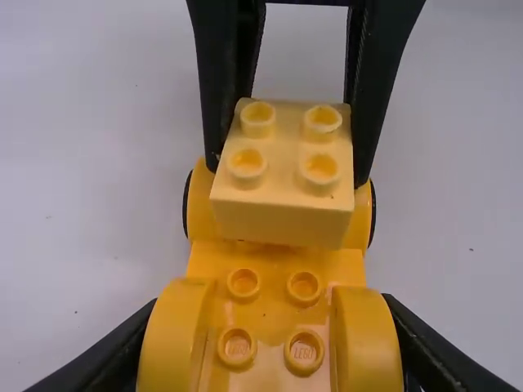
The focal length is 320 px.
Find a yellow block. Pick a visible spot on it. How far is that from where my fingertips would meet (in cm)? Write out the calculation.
Where the fingertips would meet: at (270, 314), depth ≈ 9.5 cm
Yellow block: at (282, 189), depth ≈ 7.6 cm
Ahead = object depth - fingertip depth = 7.6 - 9.5 = -1.9 cm
Right of the fingertips ≈ 0.3 cm
Down from the fingertips ≈ -3.7 cm
Total distance = sqrt(ahead^2 + right^2 + down^2) = sqrt((-1.9)^2 + 0.3^2 + (-3.7)^2) = 4.2 cm
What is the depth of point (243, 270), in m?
0.091
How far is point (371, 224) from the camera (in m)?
0.105
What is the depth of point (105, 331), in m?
0.098
